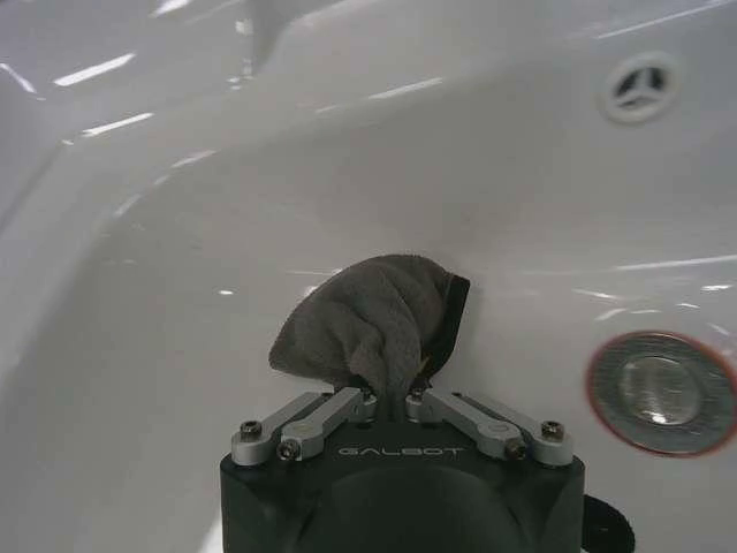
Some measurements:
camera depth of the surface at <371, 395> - 17 cm
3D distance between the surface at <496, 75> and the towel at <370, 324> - 12 cm
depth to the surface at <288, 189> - 26 cm
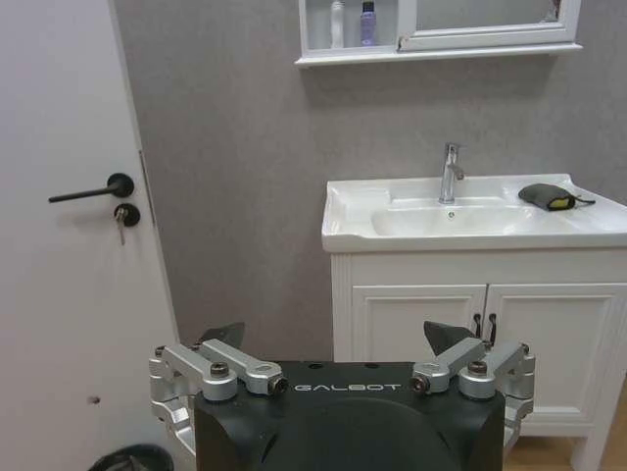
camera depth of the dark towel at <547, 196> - 116 cm
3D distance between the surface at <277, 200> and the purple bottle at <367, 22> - 63 cm
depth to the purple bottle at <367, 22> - 111 cm
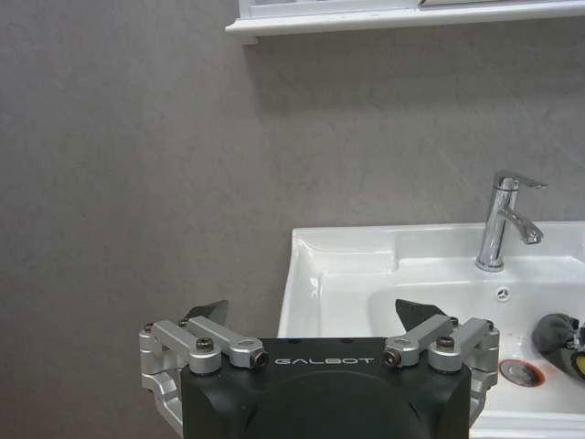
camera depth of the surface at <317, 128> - 71 cm
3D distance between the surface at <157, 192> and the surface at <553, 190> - 82 cm
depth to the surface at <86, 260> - 85 cm
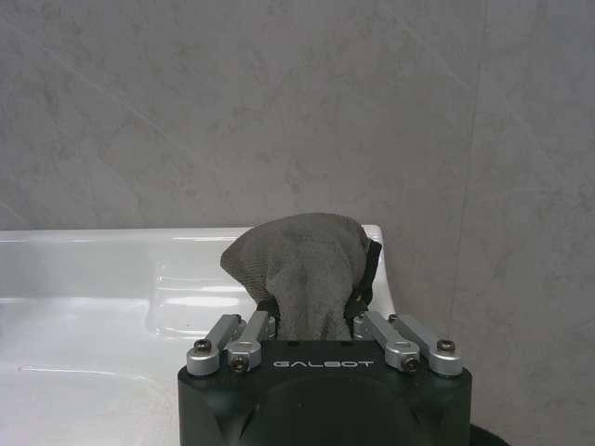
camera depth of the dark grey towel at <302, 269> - 19 cm
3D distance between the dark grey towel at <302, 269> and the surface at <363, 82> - 19 cm
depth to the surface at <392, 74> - 30 cm
